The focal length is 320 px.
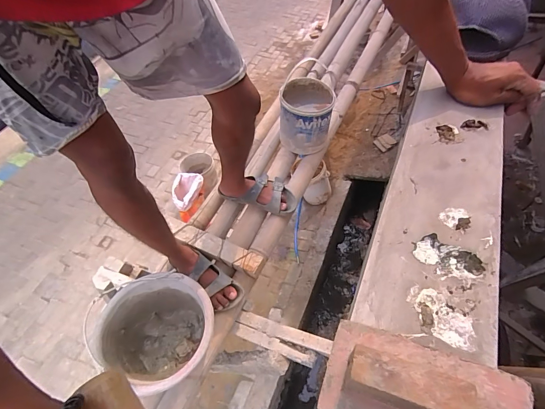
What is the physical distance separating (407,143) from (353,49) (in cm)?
113.3

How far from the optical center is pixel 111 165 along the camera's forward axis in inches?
21.34

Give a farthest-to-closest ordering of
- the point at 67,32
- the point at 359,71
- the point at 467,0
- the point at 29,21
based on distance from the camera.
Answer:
the point at 359,71, the point at 467,0, the point at 67,32, the point at 29,21

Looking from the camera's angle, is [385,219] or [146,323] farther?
[146,323]

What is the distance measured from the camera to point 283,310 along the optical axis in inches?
83.40

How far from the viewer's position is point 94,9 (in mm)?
444

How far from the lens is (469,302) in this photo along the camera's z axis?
0.984ft

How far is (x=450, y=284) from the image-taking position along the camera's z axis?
1.029 feet

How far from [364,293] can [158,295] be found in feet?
1.94

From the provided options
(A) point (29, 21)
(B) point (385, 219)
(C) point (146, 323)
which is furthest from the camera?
(C) point (146, 323)

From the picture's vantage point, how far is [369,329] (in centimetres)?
29.6

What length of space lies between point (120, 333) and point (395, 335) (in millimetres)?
641

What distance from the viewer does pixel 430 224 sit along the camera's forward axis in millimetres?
361

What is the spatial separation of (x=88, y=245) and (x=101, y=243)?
0.331 ft

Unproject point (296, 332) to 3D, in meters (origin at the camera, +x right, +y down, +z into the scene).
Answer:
(0.067, 0.343, 0.818)

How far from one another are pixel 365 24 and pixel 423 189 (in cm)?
139.9

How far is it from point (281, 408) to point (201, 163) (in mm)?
1893

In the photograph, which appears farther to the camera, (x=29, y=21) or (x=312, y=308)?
(x=312, y=308)

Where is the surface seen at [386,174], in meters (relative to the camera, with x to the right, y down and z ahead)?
(0.902, -0.226, 2.456)

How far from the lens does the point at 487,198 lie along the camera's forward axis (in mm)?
371

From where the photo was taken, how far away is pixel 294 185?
1015mm

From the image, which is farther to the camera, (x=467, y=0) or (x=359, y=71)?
(x=359, y=71)

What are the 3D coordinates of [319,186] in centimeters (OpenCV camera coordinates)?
(37.5, -13.2, 244.3)
